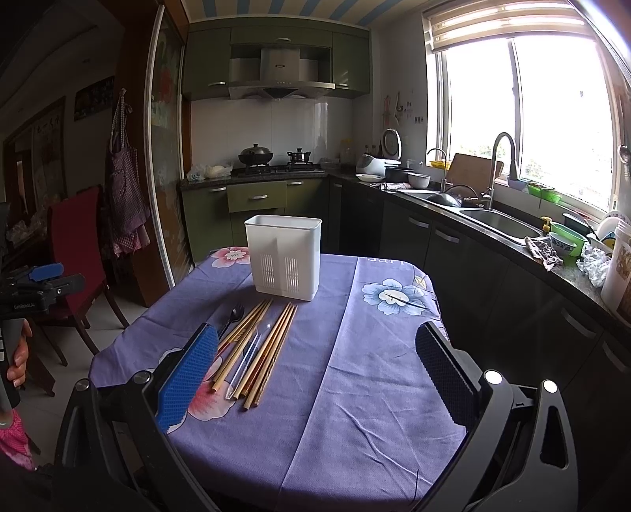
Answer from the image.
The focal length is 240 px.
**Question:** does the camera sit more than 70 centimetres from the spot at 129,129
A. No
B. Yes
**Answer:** B

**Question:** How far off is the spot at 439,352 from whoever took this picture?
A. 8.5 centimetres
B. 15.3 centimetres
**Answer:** A

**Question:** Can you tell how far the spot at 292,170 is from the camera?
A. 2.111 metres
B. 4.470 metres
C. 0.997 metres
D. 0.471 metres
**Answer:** A

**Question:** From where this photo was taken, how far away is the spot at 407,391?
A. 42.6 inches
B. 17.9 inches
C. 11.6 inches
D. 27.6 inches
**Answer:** C

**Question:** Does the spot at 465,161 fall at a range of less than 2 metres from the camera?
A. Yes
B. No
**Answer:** A

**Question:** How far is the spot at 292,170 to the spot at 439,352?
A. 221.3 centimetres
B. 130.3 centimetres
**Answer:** A

